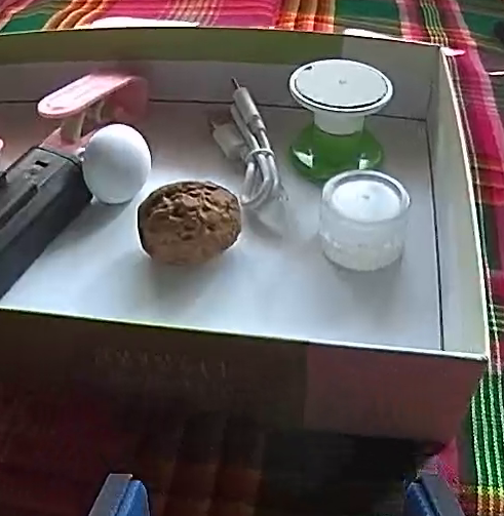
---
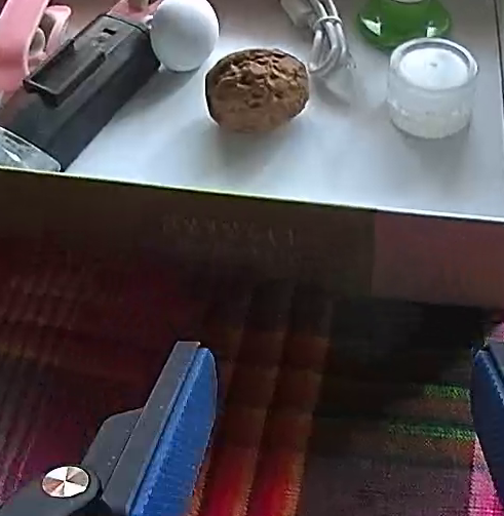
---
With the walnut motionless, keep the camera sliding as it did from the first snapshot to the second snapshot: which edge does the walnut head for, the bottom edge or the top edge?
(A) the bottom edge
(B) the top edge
B
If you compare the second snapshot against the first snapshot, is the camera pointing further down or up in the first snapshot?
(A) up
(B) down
A
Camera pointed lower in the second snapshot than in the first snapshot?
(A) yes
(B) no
A
